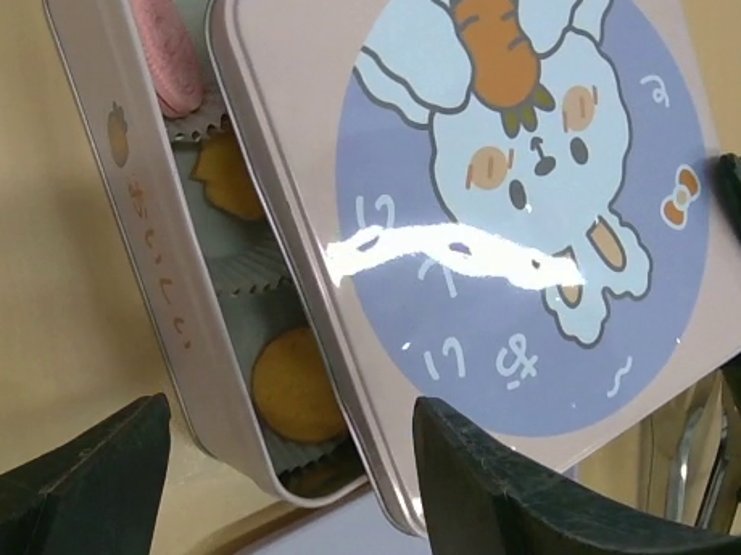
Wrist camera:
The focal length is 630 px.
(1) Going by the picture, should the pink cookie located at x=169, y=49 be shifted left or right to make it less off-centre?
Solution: right
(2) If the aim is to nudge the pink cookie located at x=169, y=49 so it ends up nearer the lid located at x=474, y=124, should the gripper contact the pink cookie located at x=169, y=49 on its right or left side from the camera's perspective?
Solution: left
